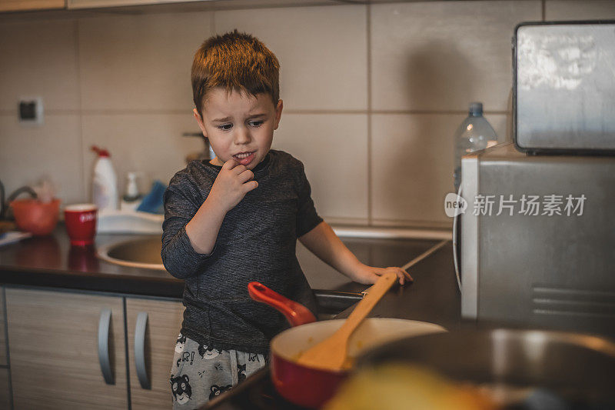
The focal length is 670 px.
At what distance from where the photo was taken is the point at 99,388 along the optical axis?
1470 mm

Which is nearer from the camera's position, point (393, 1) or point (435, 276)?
point (435, 276)

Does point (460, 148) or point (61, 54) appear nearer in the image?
point (460, 148)

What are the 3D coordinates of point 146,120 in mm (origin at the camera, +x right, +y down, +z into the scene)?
(-471, -247, 1949)

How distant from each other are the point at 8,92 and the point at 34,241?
0.60m

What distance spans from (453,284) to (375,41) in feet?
2.51

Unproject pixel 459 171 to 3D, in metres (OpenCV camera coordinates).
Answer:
(0.35, -0.08, 1.54)

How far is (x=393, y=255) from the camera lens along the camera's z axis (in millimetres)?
1527

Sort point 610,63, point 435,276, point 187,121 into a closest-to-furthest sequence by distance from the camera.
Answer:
1. point 610,63
2. point 435,276
3. point 187,121

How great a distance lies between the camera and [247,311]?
1.16 m

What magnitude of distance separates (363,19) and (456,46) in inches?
9.7

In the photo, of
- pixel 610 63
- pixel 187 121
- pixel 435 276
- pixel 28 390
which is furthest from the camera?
pixel 187 121

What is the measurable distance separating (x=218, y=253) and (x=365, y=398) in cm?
78

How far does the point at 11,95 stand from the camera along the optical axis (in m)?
2.11

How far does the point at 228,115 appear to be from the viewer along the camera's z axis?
1.10 meters

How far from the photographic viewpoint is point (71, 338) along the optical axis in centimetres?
148

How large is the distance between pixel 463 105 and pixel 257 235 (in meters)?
0.73

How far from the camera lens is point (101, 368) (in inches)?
57.1

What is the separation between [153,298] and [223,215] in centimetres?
41

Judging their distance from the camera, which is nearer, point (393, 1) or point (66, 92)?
point (393, 1)

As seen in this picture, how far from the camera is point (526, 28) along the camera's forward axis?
0.79 m

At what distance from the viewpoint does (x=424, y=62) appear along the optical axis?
5.44ft

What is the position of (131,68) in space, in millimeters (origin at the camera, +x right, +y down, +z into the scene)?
(-513, -400, 1946)
